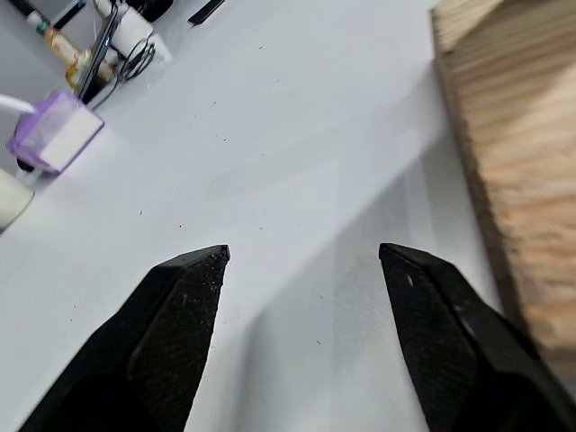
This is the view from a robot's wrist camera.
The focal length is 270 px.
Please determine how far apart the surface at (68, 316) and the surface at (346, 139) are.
22.1 cm
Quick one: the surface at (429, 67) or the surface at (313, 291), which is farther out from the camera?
the surface at (429, 67)
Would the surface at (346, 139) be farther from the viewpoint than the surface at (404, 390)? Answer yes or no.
yes
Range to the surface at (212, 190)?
18.9 cm
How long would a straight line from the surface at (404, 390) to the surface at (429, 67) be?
15.6 cm
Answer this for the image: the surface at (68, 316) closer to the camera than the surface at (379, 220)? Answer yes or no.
no
